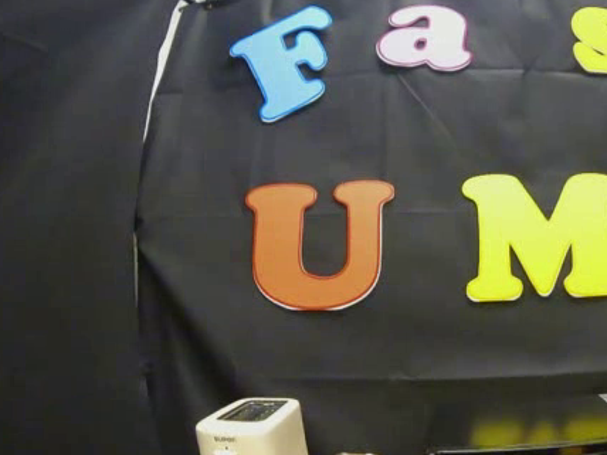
**Depth estimate for the toaster at column 251, row 447, please. Answer in cm.**
57.4 centimetres

**Camera-to-point column 606, row 40 range? Answer in cm.**
88.2 centimetres

**Checking: how far is point column 291, row 182 from my camera right now? Answer in cm.**
100.5 centimetres

**is point column 424, row 224 further away than 120 centimetres from cam**
No

**Is point column 77, row 279 at less than 60 centimetres from the camera?**
No

**i need the depth for point column 88, row 214
Answer in cm.**
100.7 centimetres

